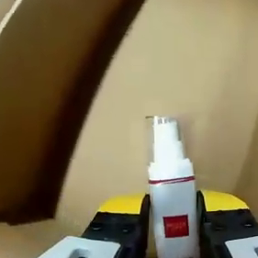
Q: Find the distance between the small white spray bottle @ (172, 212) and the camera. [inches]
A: Roughly 4.1 in.
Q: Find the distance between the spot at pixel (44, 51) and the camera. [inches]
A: Roughly 4.2 in.
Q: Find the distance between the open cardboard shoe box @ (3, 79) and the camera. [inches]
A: Roughly 3.5 in.
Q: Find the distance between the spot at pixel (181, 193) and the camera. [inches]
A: Roughly 4.2 in.
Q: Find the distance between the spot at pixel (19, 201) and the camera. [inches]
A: Roughly 5.1 in.
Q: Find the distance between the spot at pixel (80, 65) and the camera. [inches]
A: Roughly 5.8 in.
